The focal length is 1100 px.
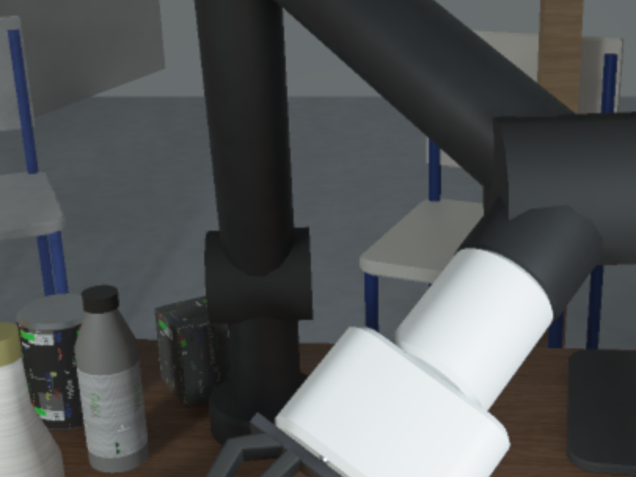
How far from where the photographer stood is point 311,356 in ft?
3.75

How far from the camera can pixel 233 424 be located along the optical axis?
0.96m

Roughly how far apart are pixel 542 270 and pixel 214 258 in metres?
0.43

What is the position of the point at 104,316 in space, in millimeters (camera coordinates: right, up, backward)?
(-176, -64, -914)

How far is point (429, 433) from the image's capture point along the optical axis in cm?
50.2

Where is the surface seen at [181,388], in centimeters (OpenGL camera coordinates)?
(-13.1, -14.4, -105.5)

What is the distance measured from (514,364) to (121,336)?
1.537 ft

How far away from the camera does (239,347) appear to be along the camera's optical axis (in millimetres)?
957

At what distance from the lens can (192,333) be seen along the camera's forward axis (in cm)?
103.0

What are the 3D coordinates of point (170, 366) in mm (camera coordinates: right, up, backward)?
(-143, -125, -1072)

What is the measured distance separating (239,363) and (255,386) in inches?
0.98

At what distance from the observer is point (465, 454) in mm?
499

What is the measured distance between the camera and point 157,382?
1104 mm

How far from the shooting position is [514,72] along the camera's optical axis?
601mm

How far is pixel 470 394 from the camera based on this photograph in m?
0.51
